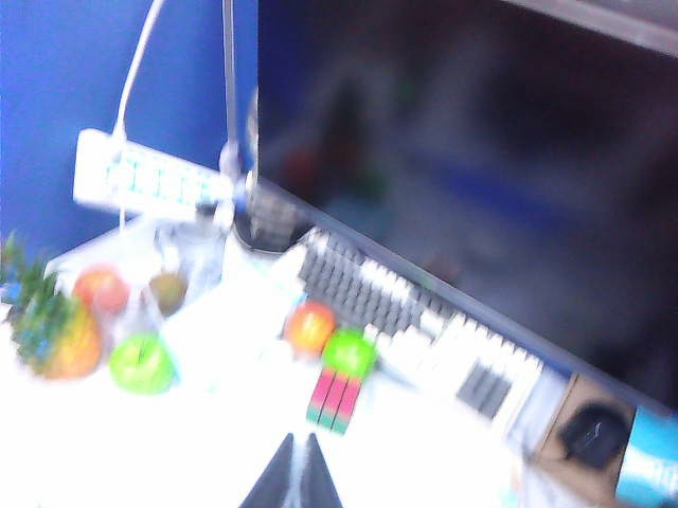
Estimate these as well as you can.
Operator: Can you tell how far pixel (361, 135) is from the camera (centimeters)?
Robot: 57.2
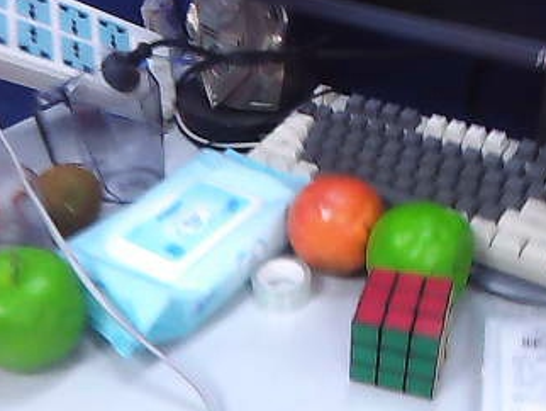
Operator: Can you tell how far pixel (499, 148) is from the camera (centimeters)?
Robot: 65.3
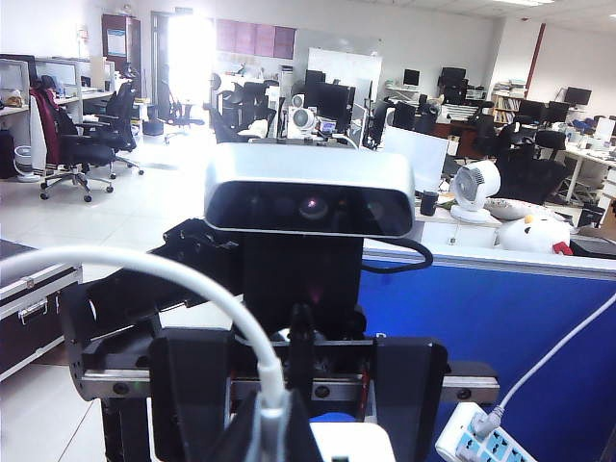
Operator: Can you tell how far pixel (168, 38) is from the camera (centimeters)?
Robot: 554.4
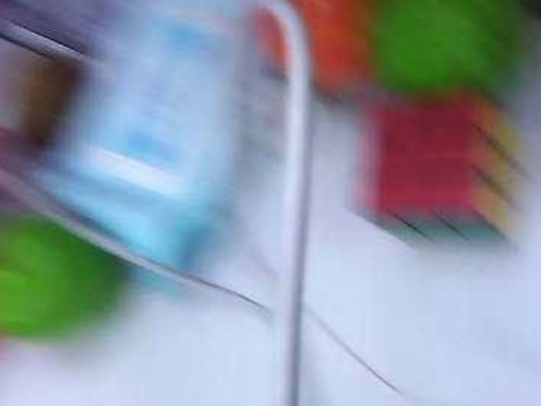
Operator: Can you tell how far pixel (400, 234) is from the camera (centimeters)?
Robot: 33.7
